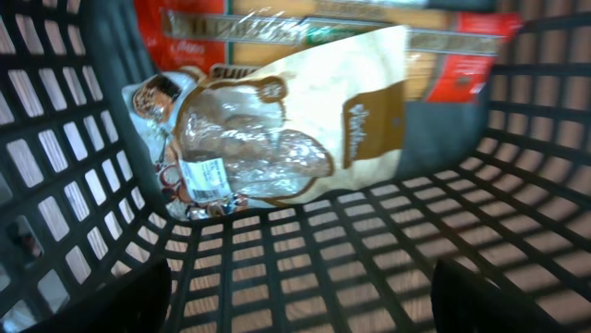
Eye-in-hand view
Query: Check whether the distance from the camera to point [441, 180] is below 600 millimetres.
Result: Yes
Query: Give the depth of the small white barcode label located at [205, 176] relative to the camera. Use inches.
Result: 10 inches
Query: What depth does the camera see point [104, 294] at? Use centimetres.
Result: 7 centimetres
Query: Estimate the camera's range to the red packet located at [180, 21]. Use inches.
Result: 8 inches
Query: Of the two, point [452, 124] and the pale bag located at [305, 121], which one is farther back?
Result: Point [452, 124]
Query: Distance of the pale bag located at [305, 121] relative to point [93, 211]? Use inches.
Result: 7 inches
